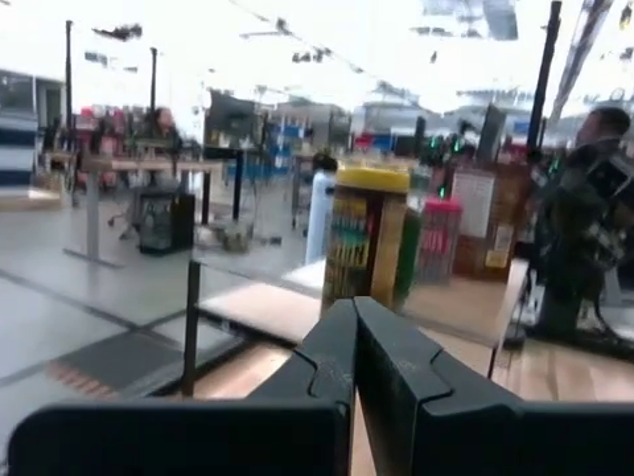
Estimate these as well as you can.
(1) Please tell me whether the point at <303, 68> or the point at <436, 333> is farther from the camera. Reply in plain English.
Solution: As for the point at <303, 68> and the point at <436, 333>, the farther away is the point at <303, 68>.
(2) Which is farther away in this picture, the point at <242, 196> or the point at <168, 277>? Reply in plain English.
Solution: Ranking the point at <242, 196> and the point at <168, 277> by depth, the farther comes out as the point at <242, 196>.
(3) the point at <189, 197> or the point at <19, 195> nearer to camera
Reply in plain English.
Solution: Between the point at <189, 197> and the point at <19, 195>, the lens is nearest to the point at <19, 195>.
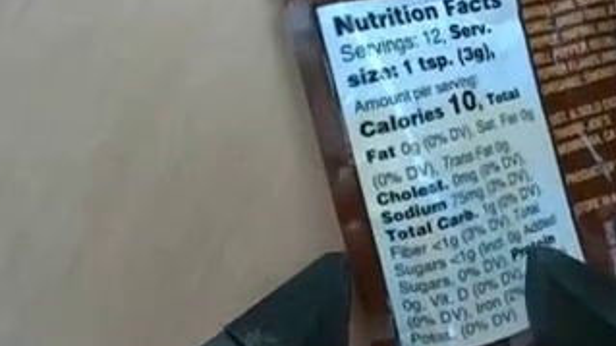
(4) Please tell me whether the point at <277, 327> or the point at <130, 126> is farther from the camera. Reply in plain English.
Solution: As for the point at <277, 327> and the point at <130, 126>, the farther away is the point at <130, 126>.
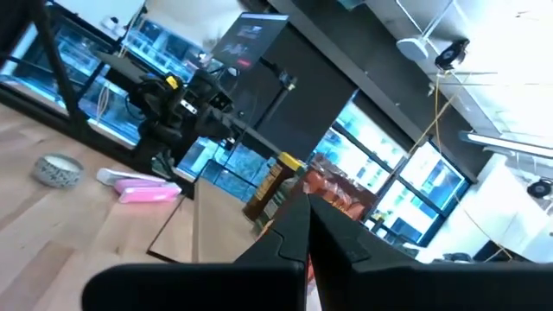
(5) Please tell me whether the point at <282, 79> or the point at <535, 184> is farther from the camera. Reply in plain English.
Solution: As for the point at <282, 79> and the point at <535, 184>, the farther away is the point at <535, 184>.
